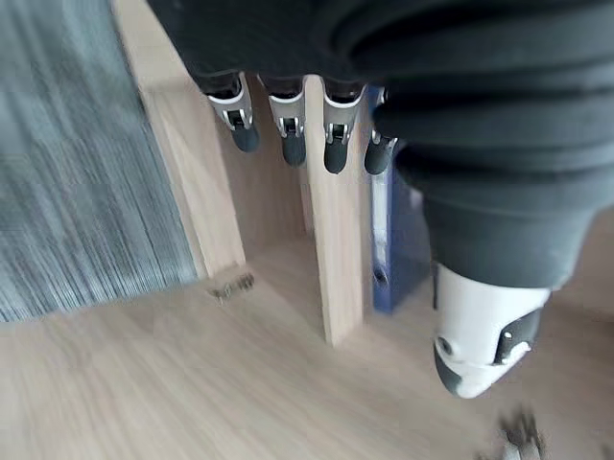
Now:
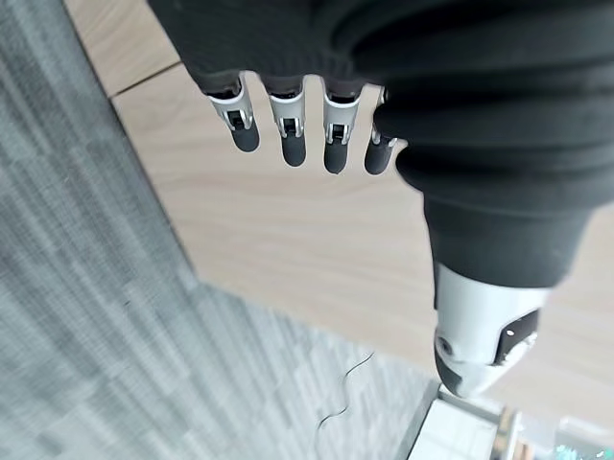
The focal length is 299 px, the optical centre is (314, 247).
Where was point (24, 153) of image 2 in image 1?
[50, 137]
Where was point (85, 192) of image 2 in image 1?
[103, 182]
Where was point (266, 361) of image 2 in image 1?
hidden
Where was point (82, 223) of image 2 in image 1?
[95, 213]
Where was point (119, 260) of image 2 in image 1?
[126, 253]
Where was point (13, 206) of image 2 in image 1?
[30, 188]
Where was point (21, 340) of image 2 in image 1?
[17, 322]
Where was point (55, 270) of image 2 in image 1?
[61, 256]
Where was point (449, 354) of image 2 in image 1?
on the gripper
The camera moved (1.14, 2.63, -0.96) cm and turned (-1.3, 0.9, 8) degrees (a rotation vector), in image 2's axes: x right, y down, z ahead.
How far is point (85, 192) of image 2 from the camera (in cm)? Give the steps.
In image 1: (103, 182)
Lens distortion: small
With the camera's turn undone = (103, 182) rotated by (1.3, -0.9, -8) degrees = (87, 205)
Disparity in y = 205 - 192 = 13 px
Pixels from centre = 205 - 247 = -42 px
Depth = (focal length * move down - pixels from centre * move ahead) / disparity = (299 * 2.63 - (-42) * (-0.96)) / 13 = (786.37 - 40.32) / 13 = 746.05 / 13 = 57.4 cm
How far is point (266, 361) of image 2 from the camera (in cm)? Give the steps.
In image 1: hidden, so can't triangulate
Estimated depth ≈ 101.7 cm
